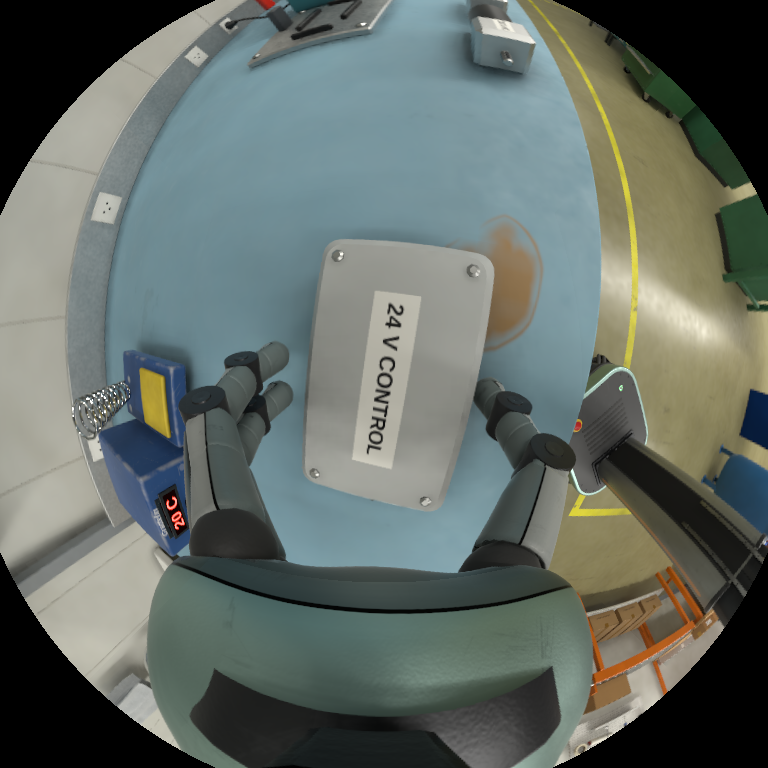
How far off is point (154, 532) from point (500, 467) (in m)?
0.350

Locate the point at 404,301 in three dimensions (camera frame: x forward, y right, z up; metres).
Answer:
(0.102, 0.009, 0.035)

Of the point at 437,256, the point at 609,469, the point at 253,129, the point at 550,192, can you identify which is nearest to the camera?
the point at 437,256

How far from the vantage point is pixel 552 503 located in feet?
0.175

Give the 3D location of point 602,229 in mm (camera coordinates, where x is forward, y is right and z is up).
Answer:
(711, 1034, 731)

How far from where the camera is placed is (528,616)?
21mm

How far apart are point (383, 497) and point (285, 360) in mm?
85

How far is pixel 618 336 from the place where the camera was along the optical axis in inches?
31.37

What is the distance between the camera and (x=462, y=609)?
23 mm

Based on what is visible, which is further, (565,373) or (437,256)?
(565,373)

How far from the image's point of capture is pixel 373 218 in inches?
5.81

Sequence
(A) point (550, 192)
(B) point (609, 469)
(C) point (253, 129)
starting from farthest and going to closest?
1. (B) point (609, 469)
2. (C) point (253, 129)
3. (A) point (550, 192)

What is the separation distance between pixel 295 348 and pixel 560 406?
0.637 feet

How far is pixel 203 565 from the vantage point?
0.080 feet

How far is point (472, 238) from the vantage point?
0.453 ft

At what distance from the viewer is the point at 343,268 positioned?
4.10 inches

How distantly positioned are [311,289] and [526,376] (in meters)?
0.158

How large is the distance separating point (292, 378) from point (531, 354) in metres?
0.169

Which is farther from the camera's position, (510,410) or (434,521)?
(434,521)

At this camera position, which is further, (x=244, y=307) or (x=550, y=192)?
(x=244, y=307)

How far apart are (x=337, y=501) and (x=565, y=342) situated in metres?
0.212

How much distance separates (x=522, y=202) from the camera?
0.124 metres

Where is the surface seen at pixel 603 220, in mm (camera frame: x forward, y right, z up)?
(697, 1054, 785)
